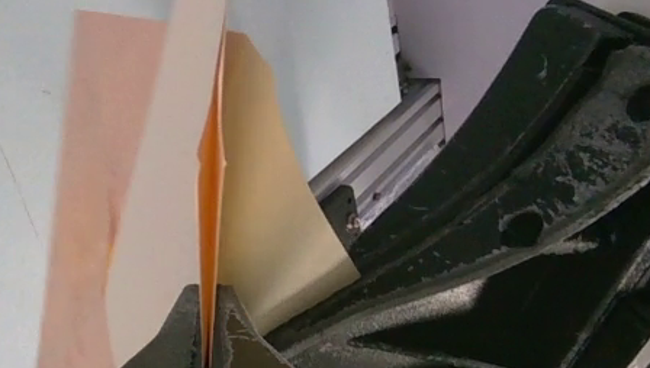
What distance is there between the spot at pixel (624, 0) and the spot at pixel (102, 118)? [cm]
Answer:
Approximately 29.3 cm
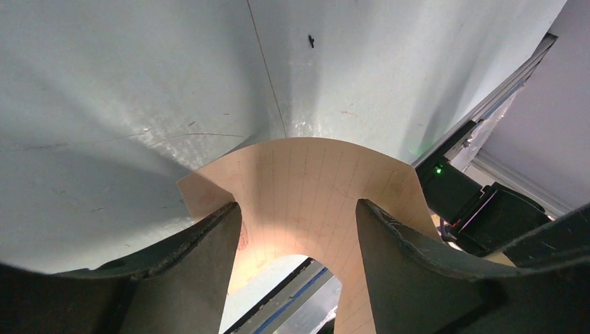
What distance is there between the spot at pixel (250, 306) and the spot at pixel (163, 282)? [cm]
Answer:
Approximately 22.4 cm
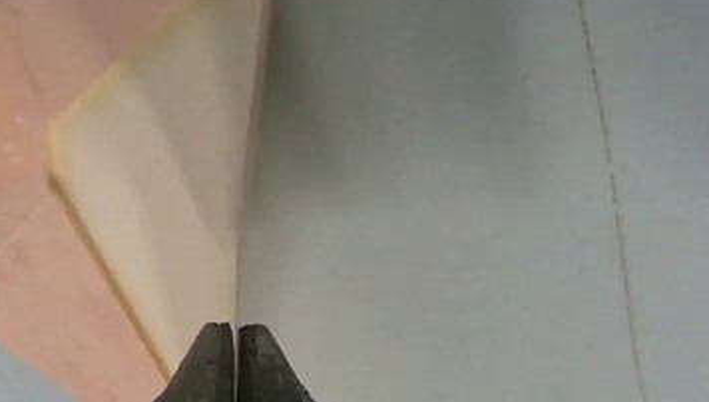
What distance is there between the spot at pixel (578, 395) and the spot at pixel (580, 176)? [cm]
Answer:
Approximately 4.0 cm
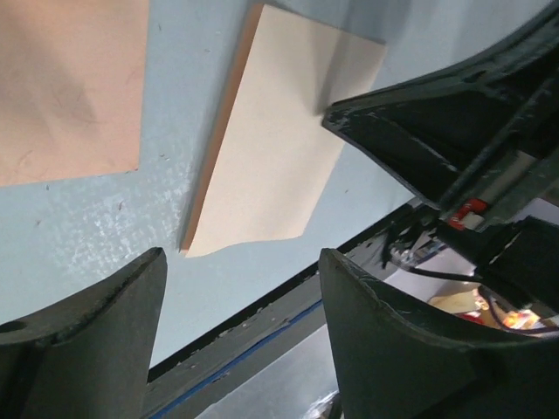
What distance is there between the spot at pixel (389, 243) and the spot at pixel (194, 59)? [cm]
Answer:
Approximately 31.6 cm
